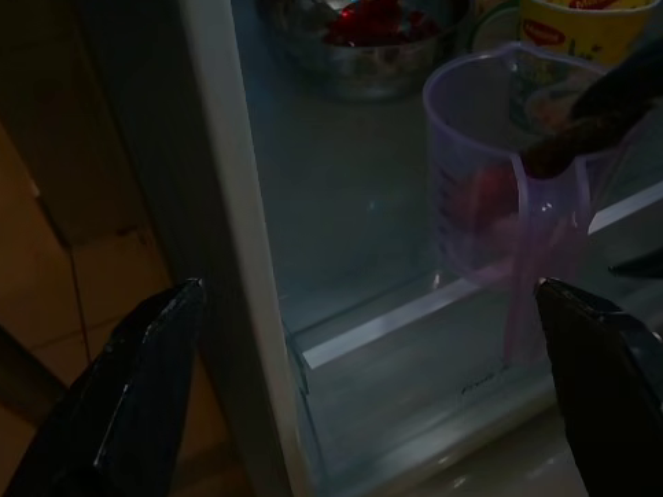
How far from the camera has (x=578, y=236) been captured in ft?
0.81

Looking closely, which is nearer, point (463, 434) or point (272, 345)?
point (272, 345)

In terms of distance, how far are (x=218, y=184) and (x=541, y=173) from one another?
0.433ft

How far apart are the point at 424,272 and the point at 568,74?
16.1cm

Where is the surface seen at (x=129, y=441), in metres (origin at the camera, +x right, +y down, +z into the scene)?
(-0.027, 0.025, 0.074)

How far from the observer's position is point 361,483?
1.673ft

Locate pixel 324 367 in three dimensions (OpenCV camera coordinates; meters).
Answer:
(-0.004, 0.078, 0.369)

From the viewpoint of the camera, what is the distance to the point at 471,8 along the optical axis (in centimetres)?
45.8

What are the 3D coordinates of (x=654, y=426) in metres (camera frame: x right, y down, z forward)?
(0.041, 0.023, 0.071)

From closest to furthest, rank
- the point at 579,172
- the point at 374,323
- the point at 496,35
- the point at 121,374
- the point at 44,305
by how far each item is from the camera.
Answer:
the point at 121,374, the point at 579,172, the point at 374,323, the point at 496,35, the point at 44,305

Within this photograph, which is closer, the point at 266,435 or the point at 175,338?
the point at 175,338

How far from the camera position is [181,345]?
0.10 m

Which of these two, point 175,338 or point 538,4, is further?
point 538,4

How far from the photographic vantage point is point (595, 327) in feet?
0.28

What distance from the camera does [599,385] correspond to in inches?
3.31

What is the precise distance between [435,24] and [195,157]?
353 mm

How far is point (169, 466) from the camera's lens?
0.09 metres

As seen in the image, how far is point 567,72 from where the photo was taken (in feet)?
1.19

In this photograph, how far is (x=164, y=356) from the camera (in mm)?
87

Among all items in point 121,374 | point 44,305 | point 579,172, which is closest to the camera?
point 121,374

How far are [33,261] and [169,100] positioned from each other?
2.572 feet

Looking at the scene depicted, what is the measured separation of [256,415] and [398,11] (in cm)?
36.6

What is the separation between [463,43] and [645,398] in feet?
1.47
